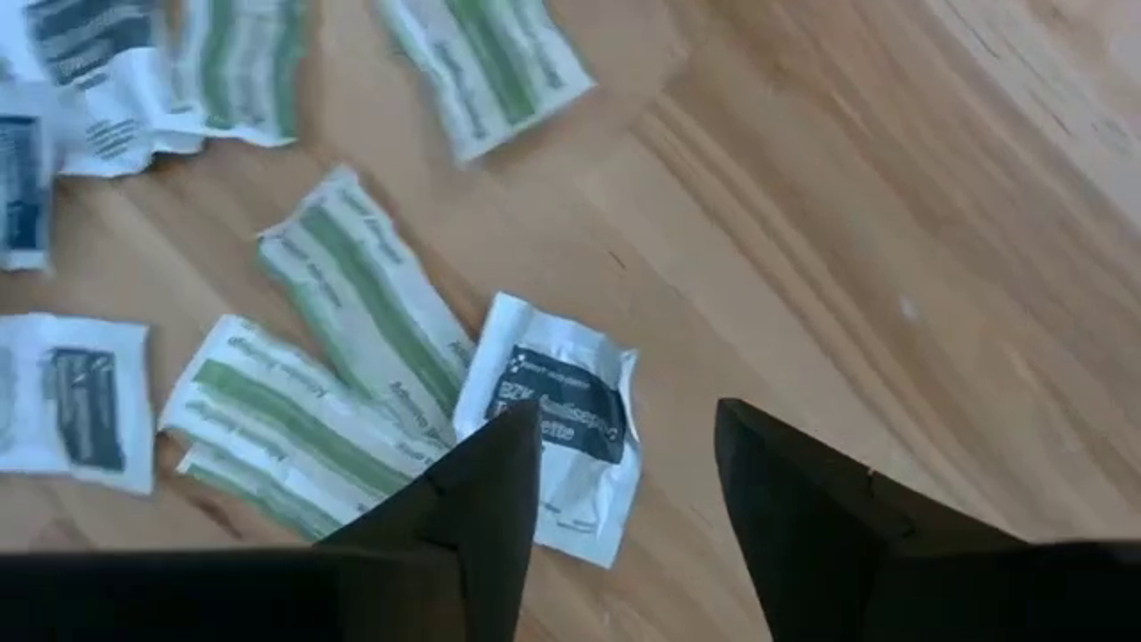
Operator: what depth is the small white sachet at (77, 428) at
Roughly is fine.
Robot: I'd say 16 cm.
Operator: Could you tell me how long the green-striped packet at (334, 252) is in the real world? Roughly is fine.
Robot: 6 cm end to end.
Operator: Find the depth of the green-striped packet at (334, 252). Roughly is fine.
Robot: Close to 14 cm.
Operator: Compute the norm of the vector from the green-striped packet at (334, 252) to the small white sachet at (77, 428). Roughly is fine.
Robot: Approximately 10 cm.
